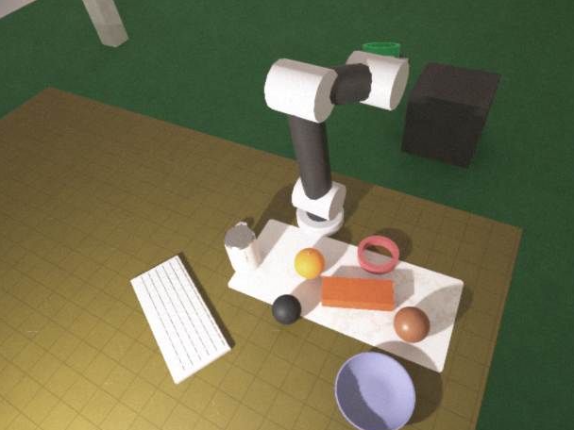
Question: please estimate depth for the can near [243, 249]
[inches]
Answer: 36.7

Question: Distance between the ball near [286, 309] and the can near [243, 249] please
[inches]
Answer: 6.7

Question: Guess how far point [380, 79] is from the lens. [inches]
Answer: 30.0

